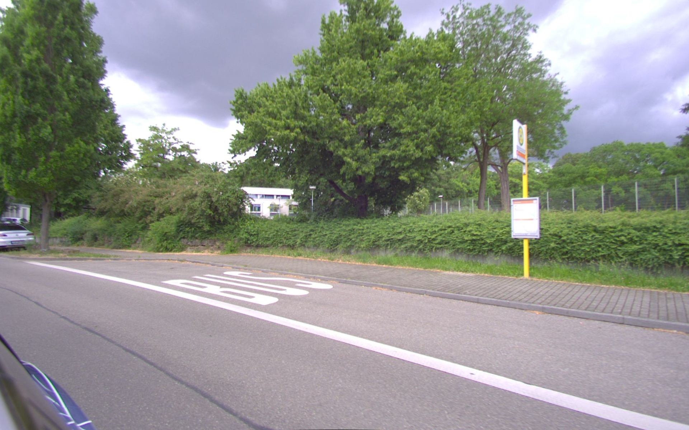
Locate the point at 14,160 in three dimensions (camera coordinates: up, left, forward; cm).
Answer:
(211, 1318, 1455)

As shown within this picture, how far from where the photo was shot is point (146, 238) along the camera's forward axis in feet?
55.8

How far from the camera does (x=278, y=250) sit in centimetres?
1450

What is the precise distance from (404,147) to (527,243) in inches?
197

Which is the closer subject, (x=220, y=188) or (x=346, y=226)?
(x=346, y=226)

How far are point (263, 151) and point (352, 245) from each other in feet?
21.8

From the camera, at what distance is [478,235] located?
996 centimetres

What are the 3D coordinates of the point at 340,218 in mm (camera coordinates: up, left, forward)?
(-204, -64, 15390)

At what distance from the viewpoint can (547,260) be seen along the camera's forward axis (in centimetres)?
882

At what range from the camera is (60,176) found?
1533 cm

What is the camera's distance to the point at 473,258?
10.1 m

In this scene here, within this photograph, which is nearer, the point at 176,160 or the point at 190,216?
the point at 190,216

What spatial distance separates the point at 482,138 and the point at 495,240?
452 inches

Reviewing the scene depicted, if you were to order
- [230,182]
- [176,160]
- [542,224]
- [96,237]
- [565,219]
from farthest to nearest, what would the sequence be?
[176,160] → [96,237] → [230,182] → [565,219] → [542,224]

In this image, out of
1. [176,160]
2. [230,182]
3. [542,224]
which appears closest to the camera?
[542,224]

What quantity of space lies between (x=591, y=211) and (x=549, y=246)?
1738mm

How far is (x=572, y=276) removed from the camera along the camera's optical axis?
7.77 metres

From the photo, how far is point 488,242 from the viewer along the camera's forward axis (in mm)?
9809

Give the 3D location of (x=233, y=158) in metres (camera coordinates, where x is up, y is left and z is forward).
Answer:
(2.75, 5.45, 18.41)

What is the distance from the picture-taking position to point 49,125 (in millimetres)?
14731

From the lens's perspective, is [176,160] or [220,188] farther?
[176,160]

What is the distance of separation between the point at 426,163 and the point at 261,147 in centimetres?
921

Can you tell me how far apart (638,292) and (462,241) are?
4369 millimetres
